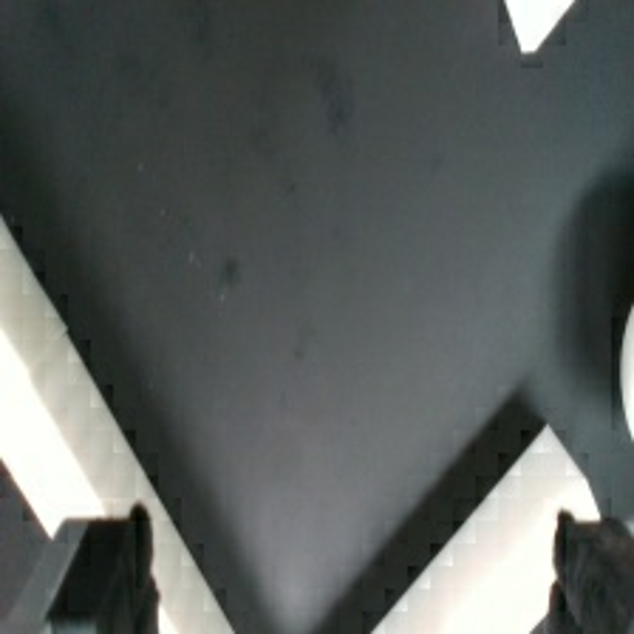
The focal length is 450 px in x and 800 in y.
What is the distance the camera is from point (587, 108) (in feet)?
0.607

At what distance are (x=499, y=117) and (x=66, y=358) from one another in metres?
0.182

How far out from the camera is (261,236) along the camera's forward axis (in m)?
0.187

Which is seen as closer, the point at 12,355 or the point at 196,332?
the point at 12,355

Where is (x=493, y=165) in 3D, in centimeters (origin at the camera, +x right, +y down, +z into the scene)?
(7.2, -3.4, 18.7)

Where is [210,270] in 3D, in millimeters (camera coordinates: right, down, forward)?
(-46, -10, 188)

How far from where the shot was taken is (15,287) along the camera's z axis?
0.557 ft

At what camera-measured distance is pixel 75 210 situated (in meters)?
0.181

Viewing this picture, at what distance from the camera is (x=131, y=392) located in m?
0.194

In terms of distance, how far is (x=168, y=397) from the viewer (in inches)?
7.71

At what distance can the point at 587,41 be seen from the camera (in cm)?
18.1

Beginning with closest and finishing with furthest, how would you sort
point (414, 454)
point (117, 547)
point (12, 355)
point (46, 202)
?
point (117, 547), point (12, 355), point (46, 202), point (414, 454)

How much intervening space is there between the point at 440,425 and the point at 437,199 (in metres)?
0.059

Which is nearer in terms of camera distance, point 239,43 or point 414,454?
point 239,43

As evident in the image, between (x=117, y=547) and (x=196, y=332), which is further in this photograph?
(x=196, y=332)

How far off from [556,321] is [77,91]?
20.6 centimetres

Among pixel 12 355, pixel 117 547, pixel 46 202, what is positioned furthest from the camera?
pixel 46 202

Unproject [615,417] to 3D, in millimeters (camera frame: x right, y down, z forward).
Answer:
(137, 28, 208)

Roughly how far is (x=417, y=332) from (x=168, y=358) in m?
0.109

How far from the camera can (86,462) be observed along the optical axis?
16.9 cm

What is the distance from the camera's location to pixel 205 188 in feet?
0.598

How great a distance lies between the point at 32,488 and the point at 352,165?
14.0 cm

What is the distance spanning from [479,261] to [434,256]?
0.78 inches
